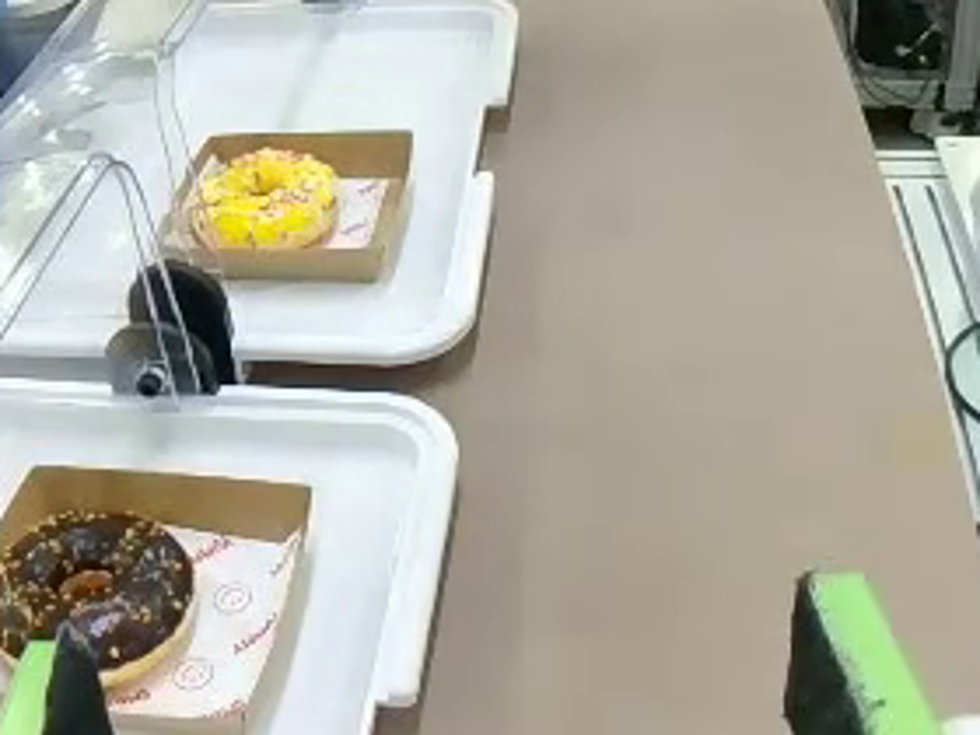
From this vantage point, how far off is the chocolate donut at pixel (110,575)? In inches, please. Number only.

21

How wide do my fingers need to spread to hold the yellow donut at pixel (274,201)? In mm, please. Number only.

86

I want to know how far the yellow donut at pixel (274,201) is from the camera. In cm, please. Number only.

77

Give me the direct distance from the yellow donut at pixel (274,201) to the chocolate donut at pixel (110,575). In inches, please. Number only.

12

